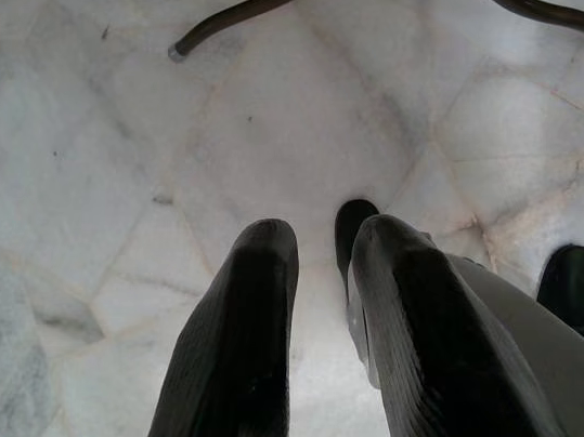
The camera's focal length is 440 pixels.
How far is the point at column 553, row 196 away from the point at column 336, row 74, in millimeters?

Straight line: 358 millimeters.

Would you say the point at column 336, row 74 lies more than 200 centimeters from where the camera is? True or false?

false

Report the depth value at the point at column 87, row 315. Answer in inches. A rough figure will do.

Maybe 28 inches.

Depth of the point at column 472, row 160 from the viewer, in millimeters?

Approximately 633 millimeters.

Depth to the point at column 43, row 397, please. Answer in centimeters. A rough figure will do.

That's 72 centimeters.

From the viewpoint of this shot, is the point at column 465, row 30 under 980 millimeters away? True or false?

true

